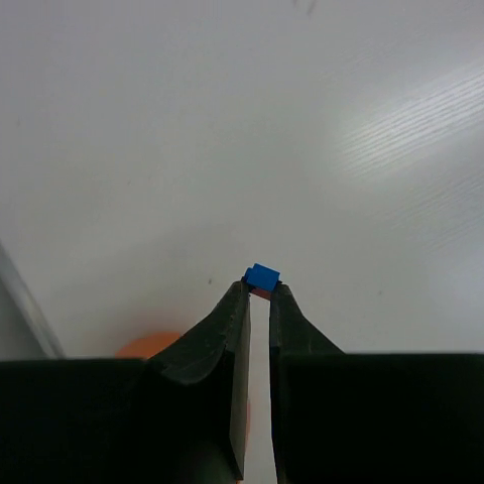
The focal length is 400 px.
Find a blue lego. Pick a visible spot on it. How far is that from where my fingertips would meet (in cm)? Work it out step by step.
Where the fingertips would meet: at (262, 291), depth ≈ 14.9 cm
Blue lego: at (259, 276), depth ≈ 14.1 cm
Forward = object depth - fingertip depth = 14.1 - 14.9 = -0.8 cm
Right of the fingertips ≈ -0.1 cm
Down from the fingertips ≈ -0.6 cm
Straight-line distance = sqrt(forward^2 + right^2 + down^2) = sqrt((-0.8)^2 + (-0.1)^2 + (-0.6)^2) = 1.0 cm
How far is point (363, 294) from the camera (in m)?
0.369
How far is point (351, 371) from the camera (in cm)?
3.3
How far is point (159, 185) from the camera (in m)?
0.363
